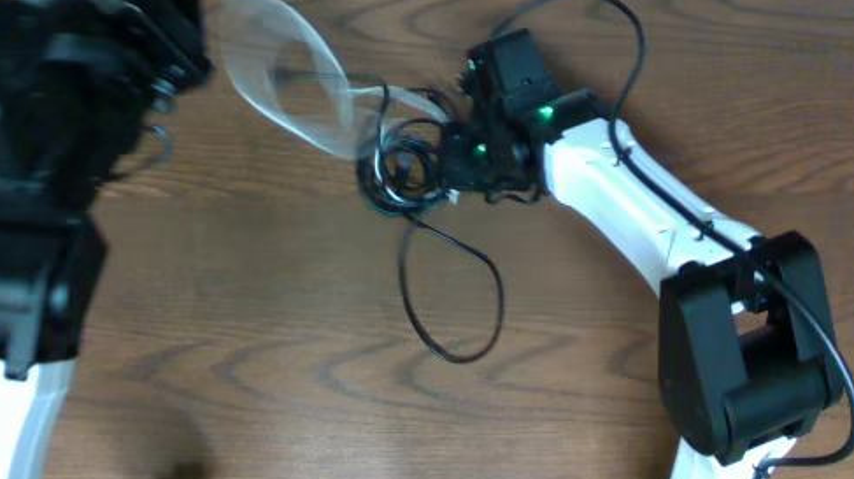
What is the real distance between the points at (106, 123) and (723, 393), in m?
0.392
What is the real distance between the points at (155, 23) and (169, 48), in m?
0.017
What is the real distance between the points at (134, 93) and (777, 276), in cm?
41.1
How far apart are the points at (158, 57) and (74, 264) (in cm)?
13.9
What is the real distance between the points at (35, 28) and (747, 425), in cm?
45.5
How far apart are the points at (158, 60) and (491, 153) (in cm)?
38.4
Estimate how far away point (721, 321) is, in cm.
47.1
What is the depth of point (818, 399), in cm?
49.2
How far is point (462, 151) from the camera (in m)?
0.815
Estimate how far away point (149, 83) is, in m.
0.466
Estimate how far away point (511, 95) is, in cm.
70.0
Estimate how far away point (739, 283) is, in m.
0.505
